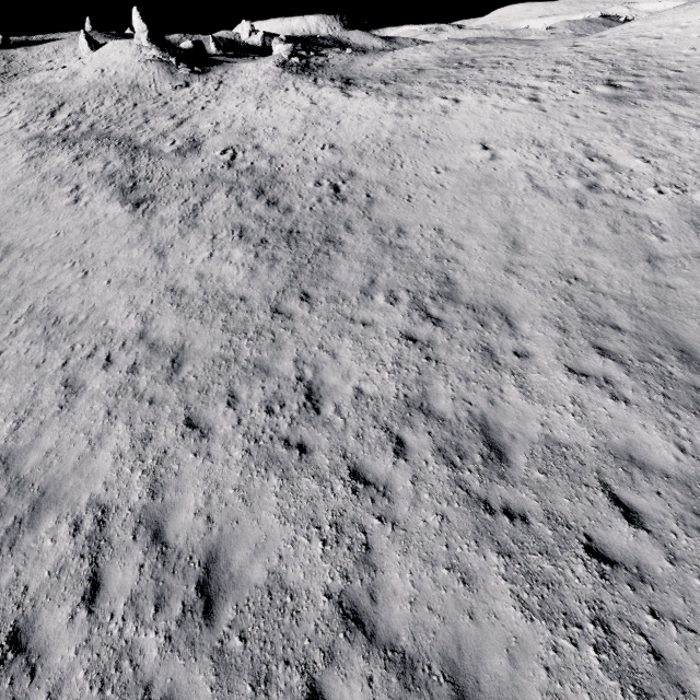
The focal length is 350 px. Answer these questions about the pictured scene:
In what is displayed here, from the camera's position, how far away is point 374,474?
6906 mm

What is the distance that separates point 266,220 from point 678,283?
14299 millimetres

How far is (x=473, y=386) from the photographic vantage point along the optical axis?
27.2ft

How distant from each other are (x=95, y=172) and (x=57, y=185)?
2.01 metres

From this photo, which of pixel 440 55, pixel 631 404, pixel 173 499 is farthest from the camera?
pixel 440 55

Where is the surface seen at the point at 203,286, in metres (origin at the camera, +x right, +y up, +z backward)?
(-4.93, 2.16, -11.82)

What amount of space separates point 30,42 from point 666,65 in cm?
7735

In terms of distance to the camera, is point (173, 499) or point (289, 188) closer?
point (173, 499)

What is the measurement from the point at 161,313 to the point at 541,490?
440 inches

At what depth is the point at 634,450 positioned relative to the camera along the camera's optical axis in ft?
22.7

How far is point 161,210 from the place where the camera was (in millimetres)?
15812

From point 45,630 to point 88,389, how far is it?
5316mm

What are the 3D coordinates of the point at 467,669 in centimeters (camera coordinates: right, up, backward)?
(161, -438, -479)

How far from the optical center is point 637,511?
241 inches

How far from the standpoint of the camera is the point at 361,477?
6875 millimetres

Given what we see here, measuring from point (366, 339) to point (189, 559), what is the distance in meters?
6.19

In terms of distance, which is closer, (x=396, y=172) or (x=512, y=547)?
(x=512, y=547)

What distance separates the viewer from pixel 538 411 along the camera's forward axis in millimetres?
7707

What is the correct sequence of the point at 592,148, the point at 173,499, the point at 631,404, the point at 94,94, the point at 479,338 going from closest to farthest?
the point at 173,499, the point at 631,404, the point at 479,338, the point at 592,148, the point at 94,94

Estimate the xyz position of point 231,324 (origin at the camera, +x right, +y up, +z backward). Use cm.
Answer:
(-354, 77, -1043)

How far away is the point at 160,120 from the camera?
2581 cm

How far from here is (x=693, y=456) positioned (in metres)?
6.75

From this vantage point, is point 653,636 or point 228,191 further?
point 228,191
